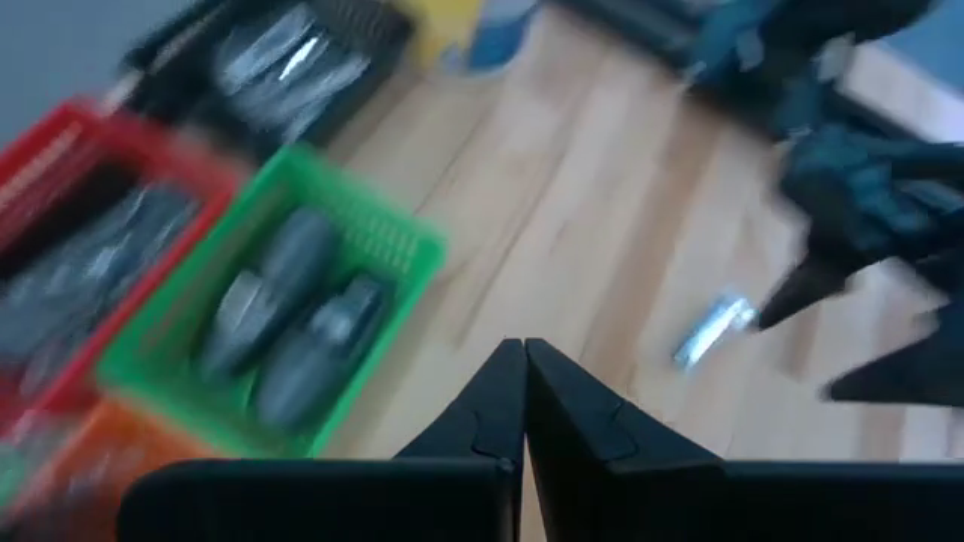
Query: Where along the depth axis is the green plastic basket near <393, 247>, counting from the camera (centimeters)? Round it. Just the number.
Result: 31
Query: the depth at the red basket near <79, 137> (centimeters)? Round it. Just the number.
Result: 27
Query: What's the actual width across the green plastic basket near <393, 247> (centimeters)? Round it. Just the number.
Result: 11
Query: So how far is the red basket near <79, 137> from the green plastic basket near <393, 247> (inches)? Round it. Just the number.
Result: 7
